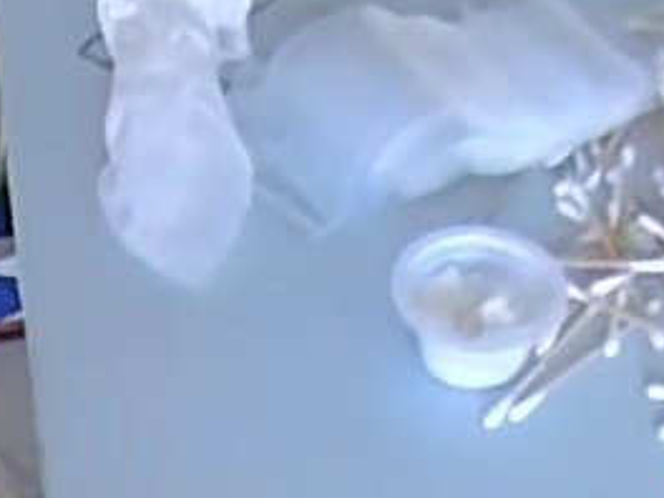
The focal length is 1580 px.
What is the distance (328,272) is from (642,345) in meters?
0.107

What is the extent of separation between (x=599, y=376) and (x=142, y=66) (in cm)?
19.7

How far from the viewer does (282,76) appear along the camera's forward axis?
590 mm

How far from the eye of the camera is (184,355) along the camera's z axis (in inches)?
20.26

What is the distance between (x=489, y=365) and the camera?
1.625 feet

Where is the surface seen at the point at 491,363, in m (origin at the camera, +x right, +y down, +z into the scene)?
(0.050, 0.036, 0.496)

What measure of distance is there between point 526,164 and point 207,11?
13.2cm

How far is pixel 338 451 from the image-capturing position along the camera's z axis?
1.597 ft

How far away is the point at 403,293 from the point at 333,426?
48 millimetres

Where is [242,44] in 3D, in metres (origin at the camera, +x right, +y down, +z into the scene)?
(-0.034, -0.078, 0.599)

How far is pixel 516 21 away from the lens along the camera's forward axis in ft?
1.960

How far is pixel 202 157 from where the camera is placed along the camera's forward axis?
551 mm

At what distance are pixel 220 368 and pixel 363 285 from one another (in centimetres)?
5.5

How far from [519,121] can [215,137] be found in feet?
0.350

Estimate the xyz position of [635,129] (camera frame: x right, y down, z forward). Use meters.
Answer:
(0.110, -0.044, 0.574)

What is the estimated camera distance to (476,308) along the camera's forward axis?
19.36 inches

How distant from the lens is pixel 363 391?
1.631 ft

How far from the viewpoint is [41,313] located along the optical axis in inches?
21.84
